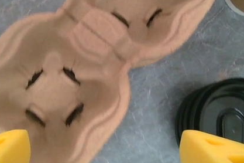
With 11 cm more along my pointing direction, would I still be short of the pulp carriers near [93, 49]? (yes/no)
No
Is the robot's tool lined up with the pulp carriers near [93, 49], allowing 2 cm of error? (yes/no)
Yes
